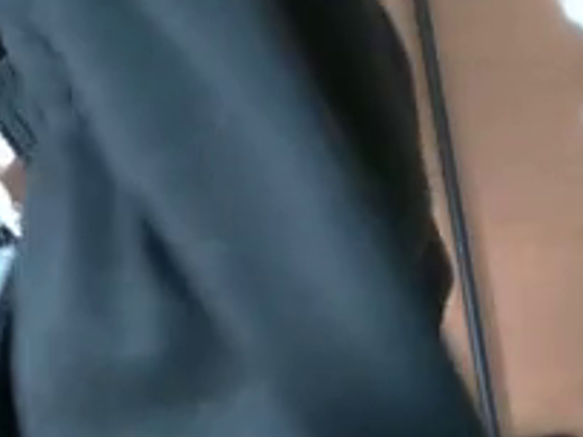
the point at (515, 300) camera depth (feet): 4
estimated depth of the point at (483, 90) (feet): 4
distance camera to the point at (509, 217) (feet): 4
lens-to-point at (458, 93) distance (feet): 4
